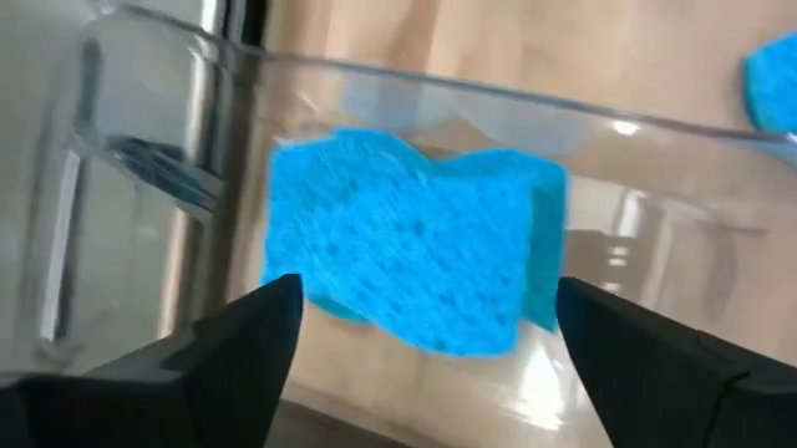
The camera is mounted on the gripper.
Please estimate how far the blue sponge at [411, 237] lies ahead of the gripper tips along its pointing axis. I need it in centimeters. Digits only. 4.8
